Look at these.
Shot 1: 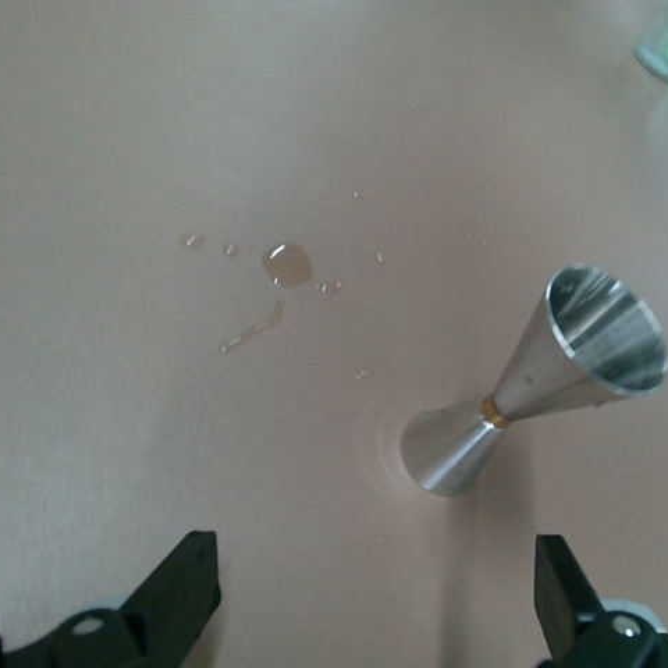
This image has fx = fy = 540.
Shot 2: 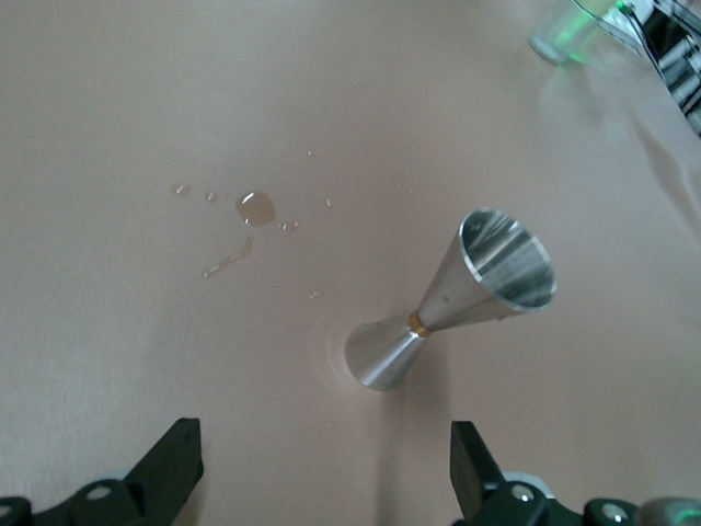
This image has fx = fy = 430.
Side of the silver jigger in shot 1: right.
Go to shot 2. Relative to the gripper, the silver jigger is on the right.
